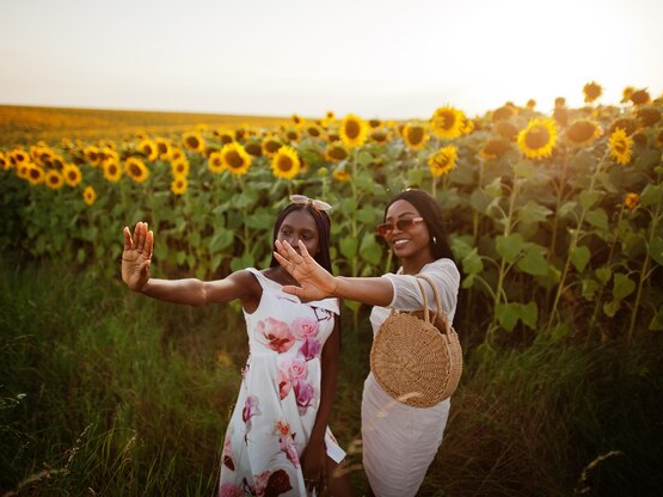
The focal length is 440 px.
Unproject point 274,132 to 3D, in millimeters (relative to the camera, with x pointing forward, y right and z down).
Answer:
(5699, -733, -1490)

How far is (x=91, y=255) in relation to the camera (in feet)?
21.2

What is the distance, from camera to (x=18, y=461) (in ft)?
8.00

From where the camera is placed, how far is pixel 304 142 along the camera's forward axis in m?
4.41

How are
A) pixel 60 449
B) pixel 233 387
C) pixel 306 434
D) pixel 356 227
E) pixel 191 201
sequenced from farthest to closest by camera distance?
pixel 191 201 > pixel 356 227 > pixel 233 387 > pixel 60 449 > pixel 306 434

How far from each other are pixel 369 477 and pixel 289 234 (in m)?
1.33

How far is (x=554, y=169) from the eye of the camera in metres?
3.64

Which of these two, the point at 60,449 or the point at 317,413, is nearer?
the point at 317,413

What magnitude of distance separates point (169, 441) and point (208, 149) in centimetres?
287

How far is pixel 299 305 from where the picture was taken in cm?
209

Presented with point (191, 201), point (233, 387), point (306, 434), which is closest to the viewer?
point (306, 434)

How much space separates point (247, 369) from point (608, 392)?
7.79ft

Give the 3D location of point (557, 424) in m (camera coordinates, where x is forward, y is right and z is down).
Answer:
(2.65, 1.36, 1.06)

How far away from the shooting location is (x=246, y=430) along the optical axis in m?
2.07

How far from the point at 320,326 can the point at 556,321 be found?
218cm

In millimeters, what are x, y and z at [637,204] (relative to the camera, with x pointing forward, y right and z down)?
(3148, 2187, -312)

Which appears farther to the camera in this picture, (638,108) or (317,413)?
(638,108)

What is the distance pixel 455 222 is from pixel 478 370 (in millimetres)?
1359

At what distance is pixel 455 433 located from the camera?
2.69 meters

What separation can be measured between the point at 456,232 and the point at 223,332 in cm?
221

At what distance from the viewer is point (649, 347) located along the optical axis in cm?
311

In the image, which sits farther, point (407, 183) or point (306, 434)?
point (407, 183)

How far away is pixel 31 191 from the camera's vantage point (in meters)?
6.36
